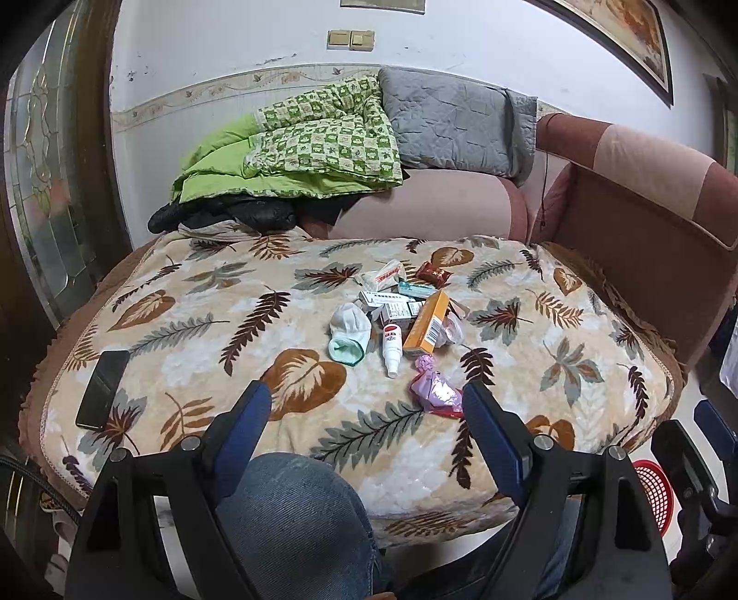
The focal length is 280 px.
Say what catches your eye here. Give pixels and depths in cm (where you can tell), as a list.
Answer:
- black phone (103, 388)
- leaf-patterned blanket (194, 323): 45.1 cm
- red basket (655, 492)
- purple wrapper (436, 389): 33.7 cm
- crumpled white sock (348, 329): 43.6 cm
- orange box (426, 323): 42.0 cm

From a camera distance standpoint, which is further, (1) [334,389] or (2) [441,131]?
(2) [441,131]

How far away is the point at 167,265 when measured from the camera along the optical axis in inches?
24.49

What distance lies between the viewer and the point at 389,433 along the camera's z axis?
322mm

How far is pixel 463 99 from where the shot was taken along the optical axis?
2.472 ft

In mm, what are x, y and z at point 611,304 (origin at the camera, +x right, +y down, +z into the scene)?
(671, -9, 566)

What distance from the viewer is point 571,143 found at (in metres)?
0.709

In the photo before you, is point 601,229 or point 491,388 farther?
point 601,229

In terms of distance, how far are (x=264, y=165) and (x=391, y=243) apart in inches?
17.22

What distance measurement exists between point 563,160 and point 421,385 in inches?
39.93

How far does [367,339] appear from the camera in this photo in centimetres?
42.7

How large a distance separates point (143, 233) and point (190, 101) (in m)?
0.646

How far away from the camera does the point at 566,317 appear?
53.3 centimetres

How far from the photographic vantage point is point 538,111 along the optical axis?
87.1cm

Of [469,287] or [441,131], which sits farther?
[441,131]

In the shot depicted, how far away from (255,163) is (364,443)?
2.503 ft

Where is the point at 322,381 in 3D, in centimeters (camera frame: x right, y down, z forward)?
(-6.1, 10.1, 37.8)

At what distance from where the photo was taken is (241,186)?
679mm
